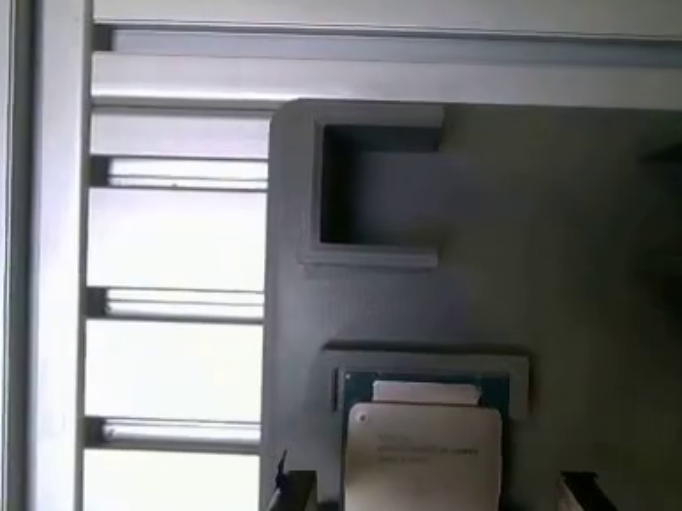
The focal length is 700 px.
Operator: How much is the distance from point (651,457) to point (674,0)? Measure in cm.
Robot: 13.4
Operator: How far is point (654,302) from me, looking through this camera? Measure in cm.
Robot: 19.5
Operator: distance from camera to point (53,51)? Measure in cm.
Robot: 21.5
Operator: Give me the range from the camera to point (155,490). Measure in cm.
Robot: 21.2
Operator: Range to point (37,496)? Measure in cm.
Robot: 21.5
